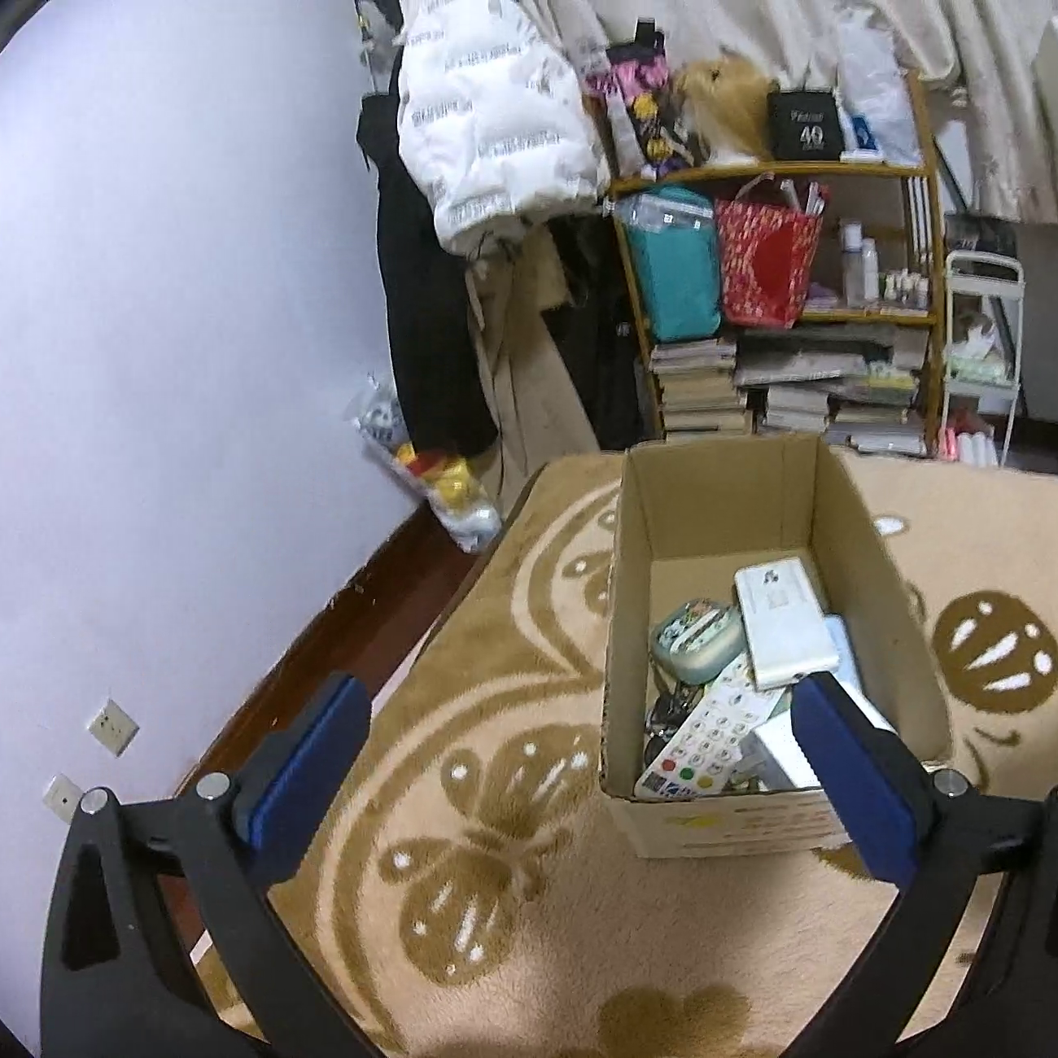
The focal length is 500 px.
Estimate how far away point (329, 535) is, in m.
1.090
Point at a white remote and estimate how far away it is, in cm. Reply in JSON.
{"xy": [711, 733], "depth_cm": 25.4}
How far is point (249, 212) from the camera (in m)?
0.731
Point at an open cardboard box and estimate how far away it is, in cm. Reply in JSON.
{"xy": [890, 587], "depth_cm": 22.0}
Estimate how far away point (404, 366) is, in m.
0.977
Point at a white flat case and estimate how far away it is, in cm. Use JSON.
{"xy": [784, 623], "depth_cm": 28.9}
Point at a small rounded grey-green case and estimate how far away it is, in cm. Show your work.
Position in the image: (691, 640)
Edge pixels: (660, 669), (740, 614)
Apparent size = sqrt((740 - 660)**2 + (669 - 614)**2) = 97 px
Physical size ~ 6.1 cm
Depth = focal length * physical size / apparent size = 500 * 6.1 / 97 = 31.4 cm
